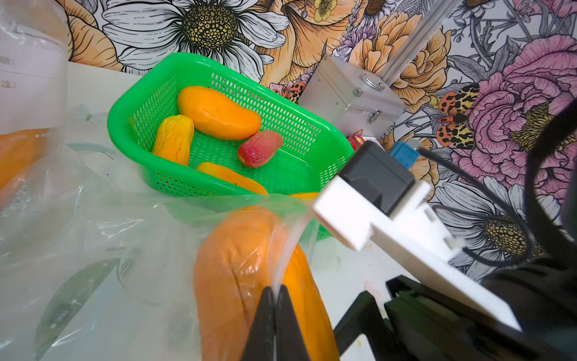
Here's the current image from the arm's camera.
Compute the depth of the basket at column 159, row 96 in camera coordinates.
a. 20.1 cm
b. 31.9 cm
b. 31.9 cm
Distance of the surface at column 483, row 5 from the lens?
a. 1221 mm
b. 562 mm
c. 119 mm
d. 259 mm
b. 562 mm
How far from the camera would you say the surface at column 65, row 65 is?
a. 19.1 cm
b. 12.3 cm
a. 19.1 cm
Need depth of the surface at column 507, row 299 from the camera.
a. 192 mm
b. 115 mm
b. 115 mm
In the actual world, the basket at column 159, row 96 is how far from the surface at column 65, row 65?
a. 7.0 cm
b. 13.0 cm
b. 13.0 cm
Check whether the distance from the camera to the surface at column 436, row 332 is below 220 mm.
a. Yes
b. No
a. Yes
